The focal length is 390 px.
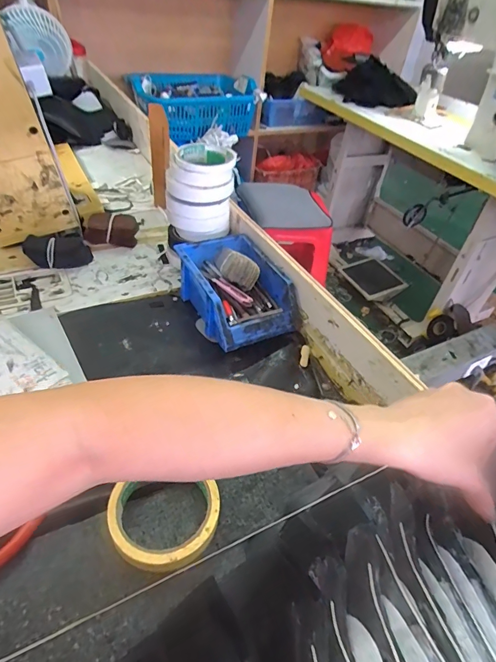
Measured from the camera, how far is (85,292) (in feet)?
1.985

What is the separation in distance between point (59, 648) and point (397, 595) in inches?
9.51

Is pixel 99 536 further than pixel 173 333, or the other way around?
pixel 173 333

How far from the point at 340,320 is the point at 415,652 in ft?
1.068

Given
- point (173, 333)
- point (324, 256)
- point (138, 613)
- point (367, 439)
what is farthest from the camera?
point (324, 256)

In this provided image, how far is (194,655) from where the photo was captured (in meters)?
0.262

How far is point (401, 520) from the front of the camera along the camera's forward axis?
322 millimetres

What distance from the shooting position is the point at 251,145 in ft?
7.114

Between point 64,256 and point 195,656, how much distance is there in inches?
22.38

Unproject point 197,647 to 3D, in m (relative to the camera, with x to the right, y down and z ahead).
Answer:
(-0.034, 0.213, 0.266)

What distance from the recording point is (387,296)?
210.4cm

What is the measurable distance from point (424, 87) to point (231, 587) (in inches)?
80.31

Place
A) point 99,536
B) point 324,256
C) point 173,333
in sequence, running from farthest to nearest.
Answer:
point 324,256
point 173,333
point 99,536

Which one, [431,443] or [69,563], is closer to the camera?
[431,443]

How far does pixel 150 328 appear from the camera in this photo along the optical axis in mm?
564

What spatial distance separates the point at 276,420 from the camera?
0.250m

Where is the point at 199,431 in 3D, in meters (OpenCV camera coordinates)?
(-0.029, 0.060, 0.236)

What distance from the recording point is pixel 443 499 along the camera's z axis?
0.341 m

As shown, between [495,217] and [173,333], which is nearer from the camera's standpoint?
[173,333]

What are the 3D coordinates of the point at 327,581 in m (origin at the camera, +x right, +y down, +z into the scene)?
(0.059, 0.186, 0.292)

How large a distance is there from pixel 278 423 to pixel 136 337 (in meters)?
0.351

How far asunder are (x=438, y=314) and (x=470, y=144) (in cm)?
67.8

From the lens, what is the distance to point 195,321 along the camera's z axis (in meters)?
0.586
